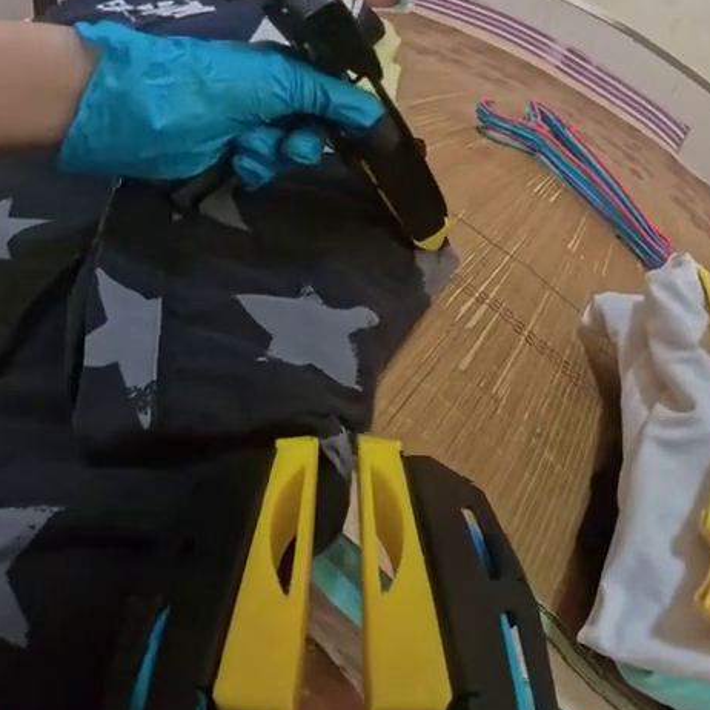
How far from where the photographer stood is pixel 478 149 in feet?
1.801

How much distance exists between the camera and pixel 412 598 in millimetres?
67

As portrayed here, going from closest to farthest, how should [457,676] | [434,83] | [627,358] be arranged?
[457,676] < [627,358] < [434,83]

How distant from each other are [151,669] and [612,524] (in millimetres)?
275

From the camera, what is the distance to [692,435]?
0.520 feet

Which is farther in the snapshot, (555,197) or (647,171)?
(647,171)

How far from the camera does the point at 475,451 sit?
0.768 feet

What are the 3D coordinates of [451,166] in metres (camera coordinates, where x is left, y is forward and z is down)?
(-0.110, 0.474, -0.217)

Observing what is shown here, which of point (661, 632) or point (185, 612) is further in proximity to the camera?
point (661, 632)

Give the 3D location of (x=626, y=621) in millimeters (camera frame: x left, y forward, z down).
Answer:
(-109, 126, 96)

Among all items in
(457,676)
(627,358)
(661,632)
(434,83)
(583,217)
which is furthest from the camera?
(434,83)

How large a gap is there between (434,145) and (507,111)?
16.14 inches

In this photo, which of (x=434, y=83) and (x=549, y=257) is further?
(x=434, y=83)

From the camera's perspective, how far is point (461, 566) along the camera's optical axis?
74 millimetres

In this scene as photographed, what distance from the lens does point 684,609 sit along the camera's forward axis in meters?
0.114

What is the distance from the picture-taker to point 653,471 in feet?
0.537

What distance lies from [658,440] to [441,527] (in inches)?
6.09

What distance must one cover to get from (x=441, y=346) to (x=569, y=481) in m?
0.118

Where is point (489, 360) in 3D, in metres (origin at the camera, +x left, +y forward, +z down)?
(-0.090, 0.284, 0.001)

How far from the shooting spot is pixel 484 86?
2.871 feet

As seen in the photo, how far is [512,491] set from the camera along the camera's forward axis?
0.226 meters

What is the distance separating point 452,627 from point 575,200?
0.633 meters

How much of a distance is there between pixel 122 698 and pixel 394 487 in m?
0.069
